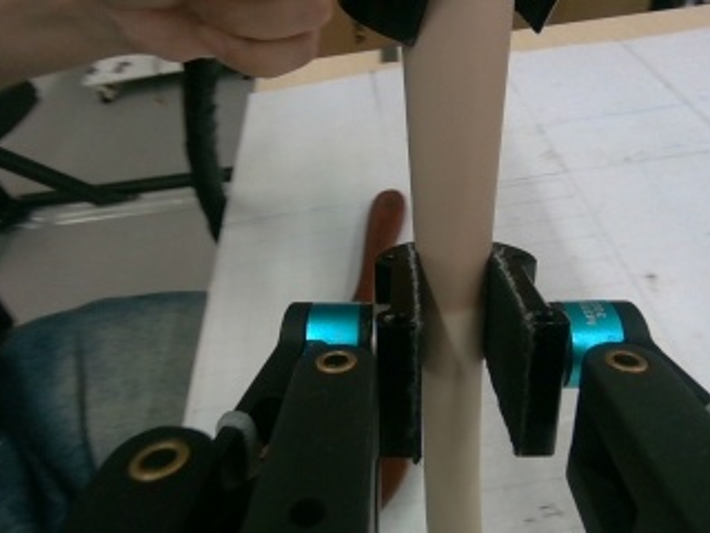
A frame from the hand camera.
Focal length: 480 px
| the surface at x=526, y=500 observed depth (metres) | 0.19 |
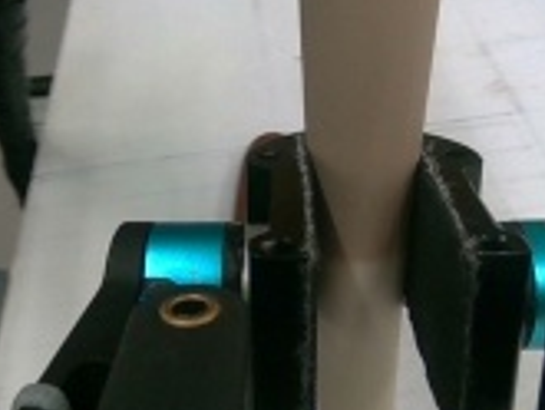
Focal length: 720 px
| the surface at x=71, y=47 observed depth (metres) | 0.44 |
